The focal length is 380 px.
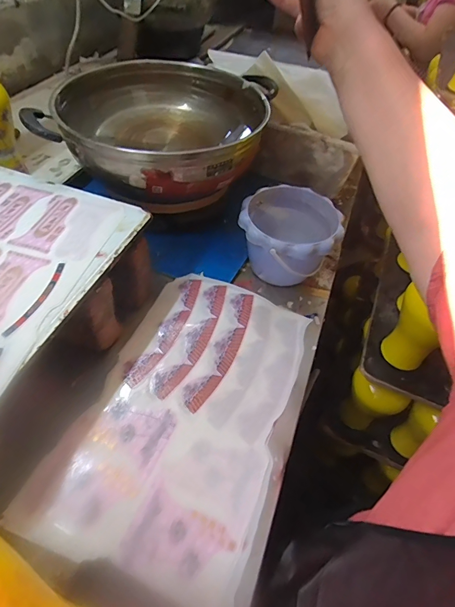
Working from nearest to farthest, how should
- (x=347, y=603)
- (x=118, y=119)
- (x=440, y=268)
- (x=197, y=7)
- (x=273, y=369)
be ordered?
(x=347, y=603) → (x=440, y=268) → (x=273, y=369) → (x=118, y=119) → (x=197, y=7)

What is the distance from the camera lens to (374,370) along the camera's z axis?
24.87 inches

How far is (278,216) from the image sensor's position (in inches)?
25.48

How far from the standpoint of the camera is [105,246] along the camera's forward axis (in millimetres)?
477

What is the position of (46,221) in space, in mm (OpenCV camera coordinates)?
(-241, -109, 501)

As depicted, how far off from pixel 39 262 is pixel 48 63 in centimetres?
93.9

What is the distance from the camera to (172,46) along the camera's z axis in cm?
129.4

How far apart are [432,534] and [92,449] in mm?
354

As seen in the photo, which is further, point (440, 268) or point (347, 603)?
point (440, 268)

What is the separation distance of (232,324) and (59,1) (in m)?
1.017

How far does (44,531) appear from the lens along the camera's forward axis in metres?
0.378

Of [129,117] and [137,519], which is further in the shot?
[129,117]

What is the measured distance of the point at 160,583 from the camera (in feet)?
1.165

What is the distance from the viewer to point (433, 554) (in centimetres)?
22.3

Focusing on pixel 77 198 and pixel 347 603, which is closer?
pixel 347 603

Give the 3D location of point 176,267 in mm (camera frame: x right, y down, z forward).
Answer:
(-89, -64, 662)

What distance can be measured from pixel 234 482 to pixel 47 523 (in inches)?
7.77

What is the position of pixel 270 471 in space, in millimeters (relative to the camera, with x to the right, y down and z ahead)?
(51, 199, 446)

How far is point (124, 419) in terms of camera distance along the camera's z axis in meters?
0.471

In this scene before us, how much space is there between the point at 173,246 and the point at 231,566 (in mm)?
485

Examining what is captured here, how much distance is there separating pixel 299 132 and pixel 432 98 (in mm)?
407

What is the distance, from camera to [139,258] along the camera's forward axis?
53.0 centimetres

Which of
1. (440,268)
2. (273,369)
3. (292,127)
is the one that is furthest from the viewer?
(292,127)
